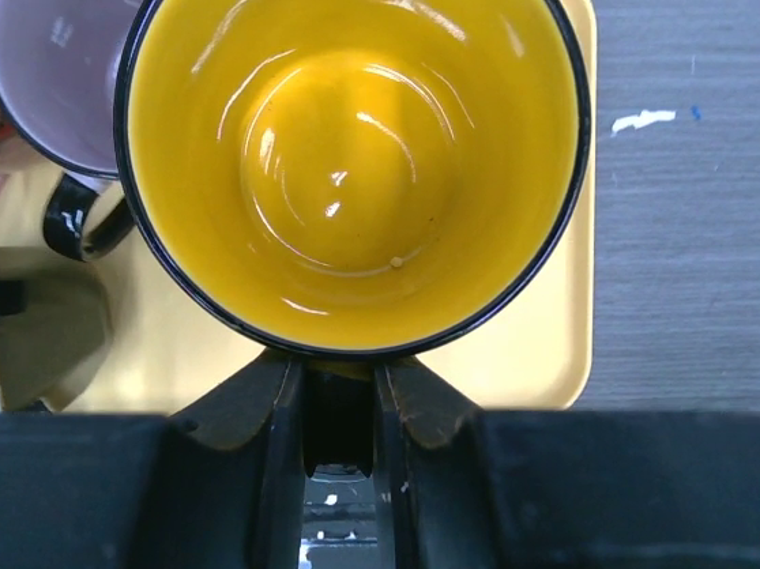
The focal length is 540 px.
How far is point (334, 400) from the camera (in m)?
0.11
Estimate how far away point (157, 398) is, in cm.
26.6
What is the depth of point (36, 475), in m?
0.03
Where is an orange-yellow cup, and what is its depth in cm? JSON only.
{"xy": [353, 116], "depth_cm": 13.2}
